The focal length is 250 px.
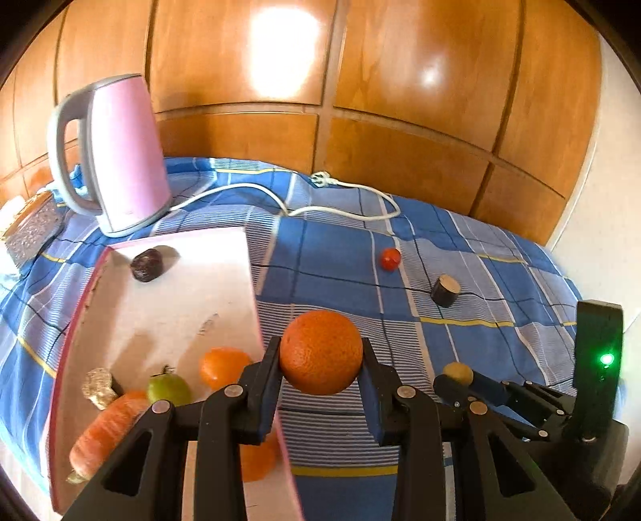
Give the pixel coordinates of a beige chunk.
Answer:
(98, 387)

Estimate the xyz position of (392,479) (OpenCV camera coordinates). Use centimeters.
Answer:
(5.3, 14.3, 12.6)

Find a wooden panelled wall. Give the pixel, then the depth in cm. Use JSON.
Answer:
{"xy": [361, 80], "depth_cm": 33.0}

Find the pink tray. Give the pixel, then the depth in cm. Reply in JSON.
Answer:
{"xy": [168, 305], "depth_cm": 21.0}

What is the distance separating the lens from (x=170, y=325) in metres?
0.194

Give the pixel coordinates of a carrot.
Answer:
(106, 433)

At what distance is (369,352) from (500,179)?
591mm

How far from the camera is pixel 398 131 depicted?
0.395 meters

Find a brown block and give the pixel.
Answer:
(32, 233)

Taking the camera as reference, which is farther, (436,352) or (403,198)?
(403,198)

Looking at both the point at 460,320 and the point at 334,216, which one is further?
the point at 334,216

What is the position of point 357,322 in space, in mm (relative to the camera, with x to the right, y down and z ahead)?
(39, 42, 236)

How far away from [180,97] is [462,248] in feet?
2.000

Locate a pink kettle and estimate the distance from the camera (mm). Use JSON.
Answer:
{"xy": [124, 156], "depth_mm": 221}

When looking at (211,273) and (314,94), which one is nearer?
(211,273)

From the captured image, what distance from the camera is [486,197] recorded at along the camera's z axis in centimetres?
46.9

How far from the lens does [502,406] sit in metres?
0.166

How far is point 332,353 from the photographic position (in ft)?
0.305

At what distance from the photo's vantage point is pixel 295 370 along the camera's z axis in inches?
3.67

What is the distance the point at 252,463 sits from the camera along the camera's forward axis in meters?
0.106

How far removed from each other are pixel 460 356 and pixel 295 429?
0.585ft

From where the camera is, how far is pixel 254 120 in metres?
0.384

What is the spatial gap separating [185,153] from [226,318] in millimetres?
413
